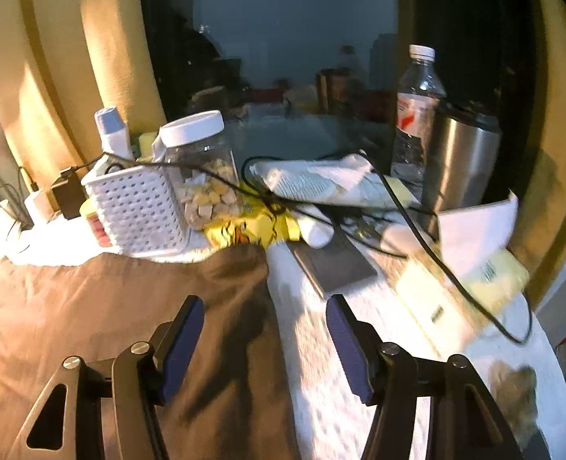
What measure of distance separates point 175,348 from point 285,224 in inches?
7.64

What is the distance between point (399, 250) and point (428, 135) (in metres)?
0.14

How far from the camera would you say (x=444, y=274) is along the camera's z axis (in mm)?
164

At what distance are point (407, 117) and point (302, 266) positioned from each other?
225mm

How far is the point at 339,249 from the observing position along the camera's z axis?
25.7 cm

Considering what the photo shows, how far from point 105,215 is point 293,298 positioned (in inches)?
8.42

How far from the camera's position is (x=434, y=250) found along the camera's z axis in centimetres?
17.7

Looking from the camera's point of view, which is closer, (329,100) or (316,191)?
(316,191)

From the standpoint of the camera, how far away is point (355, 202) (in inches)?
9.91

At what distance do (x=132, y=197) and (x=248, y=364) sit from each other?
0.619ft

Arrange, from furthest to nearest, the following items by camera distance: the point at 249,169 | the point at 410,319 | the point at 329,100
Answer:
the point at 329,100 > the point at 249,169 > the point at 410,319

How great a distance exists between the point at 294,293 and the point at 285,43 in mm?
466

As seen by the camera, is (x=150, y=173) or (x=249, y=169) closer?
(x=150, y=173)

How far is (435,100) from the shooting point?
0.757ft

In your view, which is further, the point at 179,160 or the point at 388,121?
the point at 388,121

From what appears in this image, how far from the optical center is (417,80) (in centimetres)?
24.1

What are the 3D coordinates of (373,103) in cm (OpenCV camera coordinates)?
(21.0, -28.8, 50.2)

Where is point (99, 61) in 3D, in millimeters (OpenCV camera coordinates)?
(-203, -194, 180)

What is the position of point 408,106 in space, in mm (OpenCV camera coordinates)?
(159, -152, 259)

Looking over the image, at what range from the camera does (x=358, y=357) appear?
0.240 ft

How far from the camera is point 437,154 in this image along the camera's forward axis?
0.23 meters

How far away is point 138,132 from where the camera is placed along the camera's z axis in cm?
24.7

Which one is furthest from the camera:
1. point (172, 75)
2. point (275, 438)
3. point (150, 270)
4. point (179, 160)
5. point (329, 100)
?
point (329, 100)
